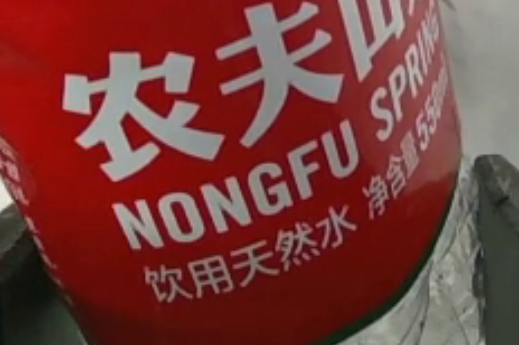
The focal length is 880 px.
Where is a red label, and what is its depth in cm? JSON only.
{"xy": [211, 106], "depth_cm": 8.7}
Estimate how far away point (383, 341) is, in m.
0.110
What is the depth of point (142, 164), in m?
0.089
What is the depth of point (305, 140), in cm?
9.2
